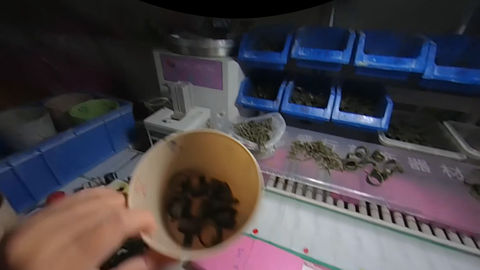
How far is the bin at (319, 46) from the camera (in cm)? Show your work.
Edge pixels: (291, 49), (352, 48)
Actual size ≈ 15.3 cm
Size in pixels = √((352 − 291)² + (49 − 48)²) = 61 px
Focal length ≈ 210 px
Distance from the camera = focal length × actual size / size in pixels = 210 × 15.3 / 61 = 52.7 cm
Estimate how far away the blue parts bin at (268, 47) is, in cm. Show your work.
Edge pixels: (239, 48), (290, 48)
Actual size ≈ 13.5 cm
Size in pixels = 290 − 239 = 51 px
Distance from the camera = focal length × actual size / size in pixels = 210 × 13.5 / 51 = 55.6 cm
